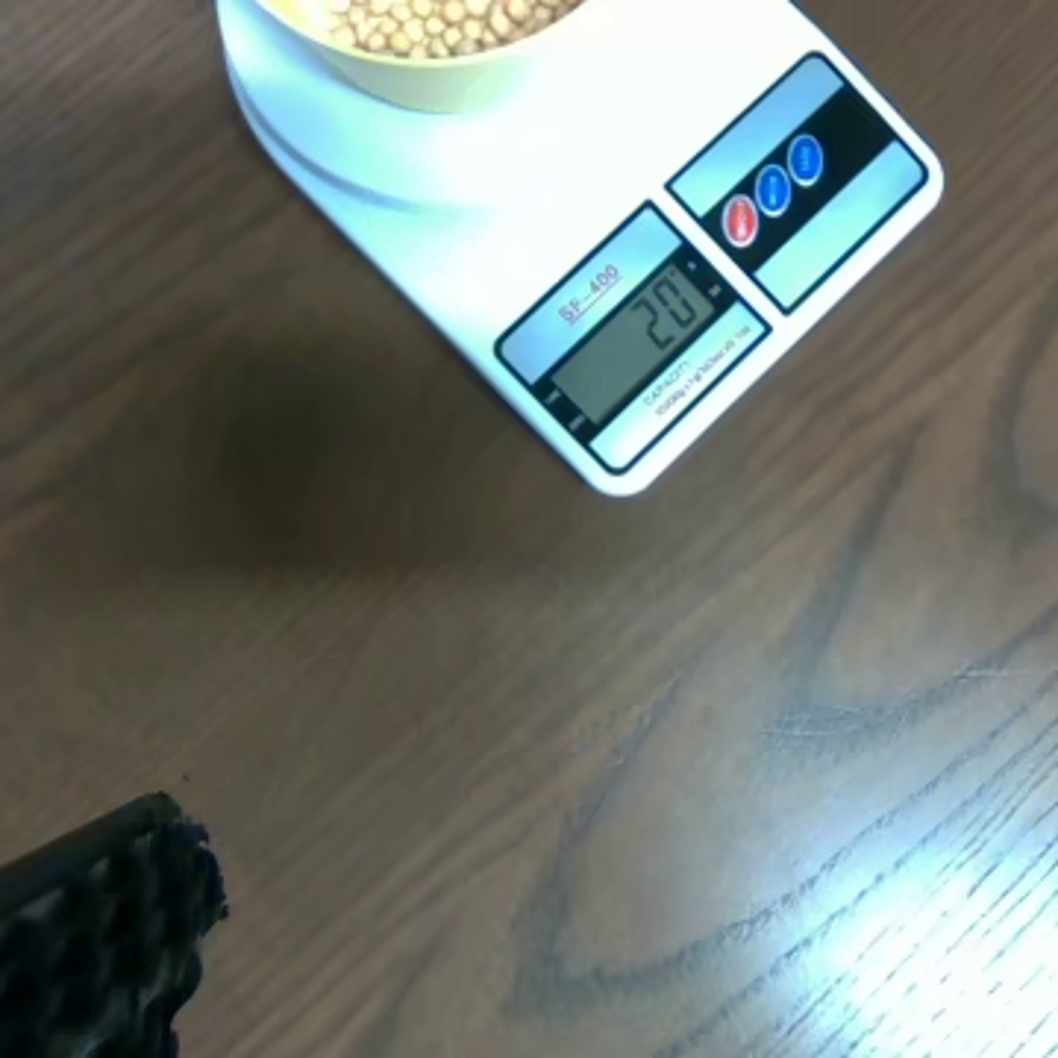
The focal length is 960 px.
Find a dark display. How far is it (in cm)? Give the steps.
Pixel: (648, 333)
Edges: (575, 404), (693, 286)
Size in pixels = √((693 - 575)² + (404 - 286)²) = 167 px
Actual size ≈ 5.2 cm
Depth = focal length × actual size / size in pixels = 960 × 5.2 / 167 = 29.9 cm
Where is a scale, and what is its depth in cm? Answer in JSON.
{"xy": [624, 224], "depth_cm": 29.1}
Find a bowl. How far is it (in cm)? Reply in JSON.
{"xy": [465, 83], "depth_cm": 24.6}
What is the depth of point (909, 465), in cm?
30.7
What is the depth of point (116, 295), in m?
0.308
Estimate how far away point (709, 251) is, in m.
0.294
